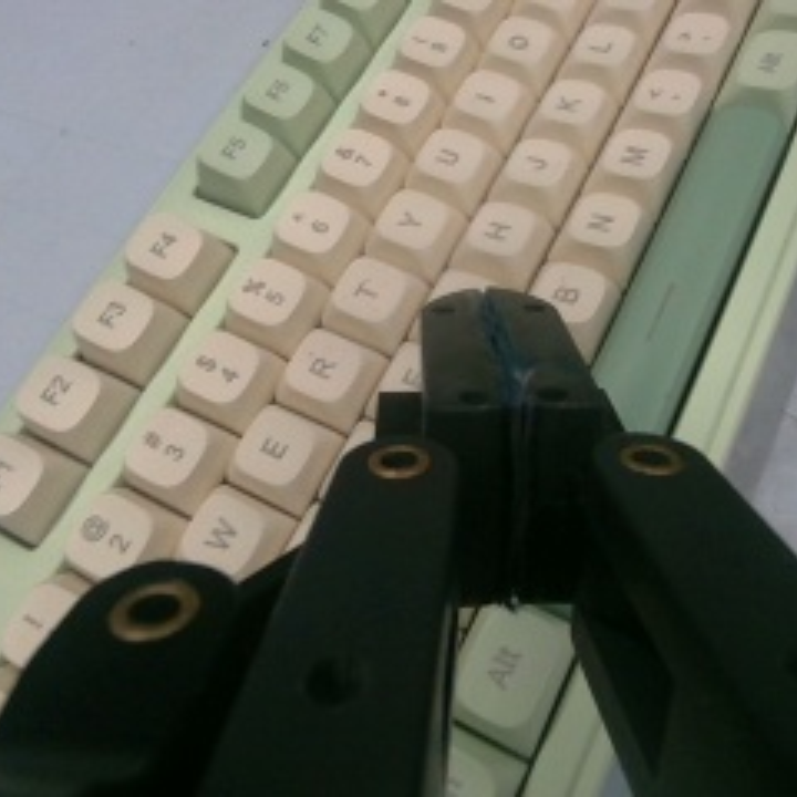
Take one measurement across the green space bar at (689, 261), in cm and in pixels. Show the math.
Physical span ≈ 1.6 cm
Opposite edges: (653, 246), (729, 279)
Apparent span = √((729 − 653)² + (279 − 246)²) = 83 px
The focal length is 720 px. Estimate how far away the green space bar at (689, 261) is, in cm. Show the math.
Distance = focal length × physical span / apparent span = 720 × 1.6 / 83 = 13.9 cm
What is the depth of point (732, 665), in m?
0.053
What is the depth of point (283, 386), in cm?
14.4
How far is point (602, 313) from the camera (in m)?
0.142
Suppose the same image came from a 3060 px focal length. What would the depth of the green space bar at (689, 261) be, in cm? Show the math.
Distance = focal length × physical span / apparent span = 3060 × 1.6 / 83 = 59.0 cm
